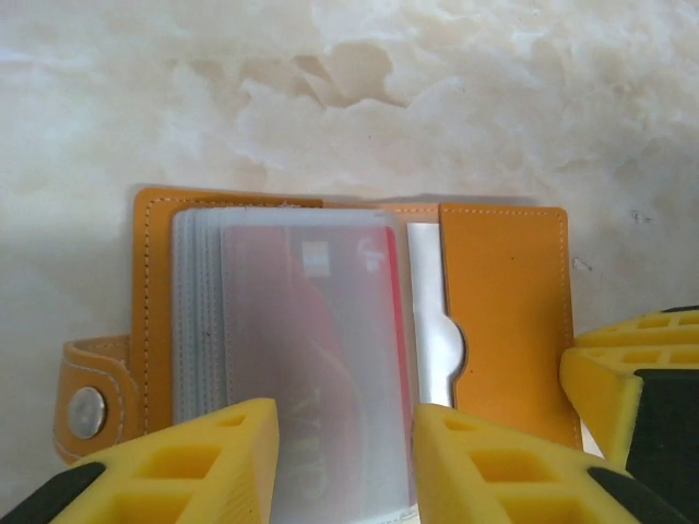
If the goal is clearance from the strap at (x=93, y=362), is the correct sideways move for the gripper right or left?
Right.
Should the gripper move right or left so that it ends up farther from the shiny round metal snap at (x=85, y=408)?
Right.
